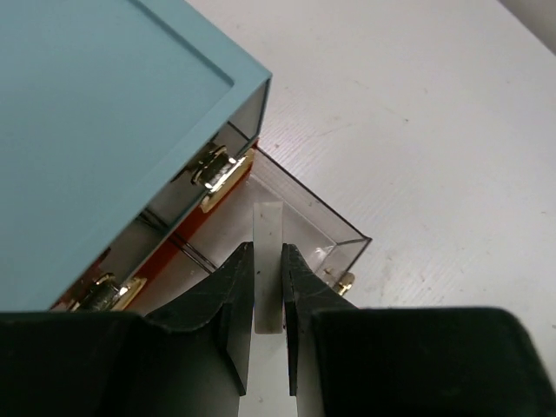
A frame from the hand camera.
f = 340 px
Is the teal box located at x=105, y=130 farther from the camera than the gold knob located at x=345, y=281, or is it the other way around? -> gold knob
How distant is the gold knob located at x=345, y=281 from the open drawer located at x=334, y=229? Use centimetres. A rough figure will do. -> 6
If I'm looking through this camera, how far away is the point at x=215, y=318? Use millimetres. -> 71
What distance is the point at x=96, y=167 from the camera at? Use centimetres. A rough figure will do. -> 13
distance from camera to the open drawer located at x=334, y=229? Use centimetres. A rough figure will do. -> 28
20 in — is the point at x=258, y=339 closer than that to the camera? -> yes
